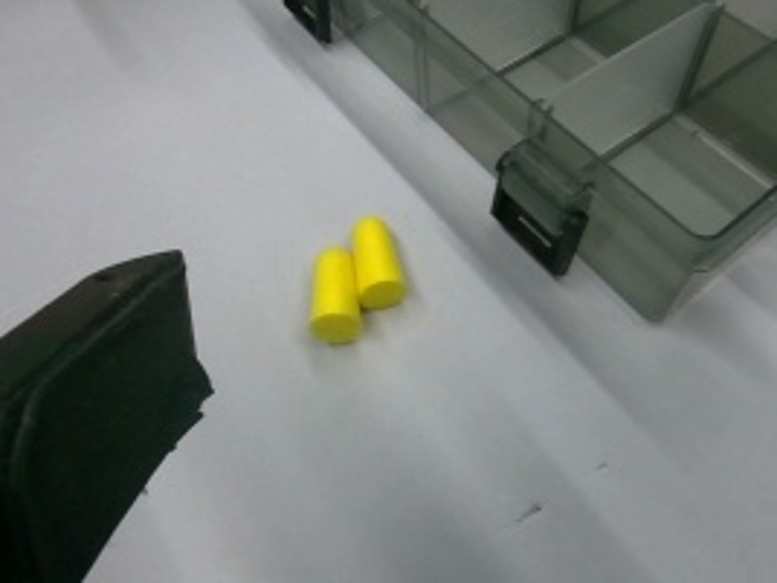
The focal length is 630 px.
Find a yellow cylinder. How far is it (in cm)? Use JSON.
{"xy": [381, 271], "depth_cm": 15.7}
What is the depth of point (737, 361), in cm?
15.6
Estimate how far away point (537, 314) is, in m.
0.16
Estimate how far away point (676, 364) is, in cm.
15.5
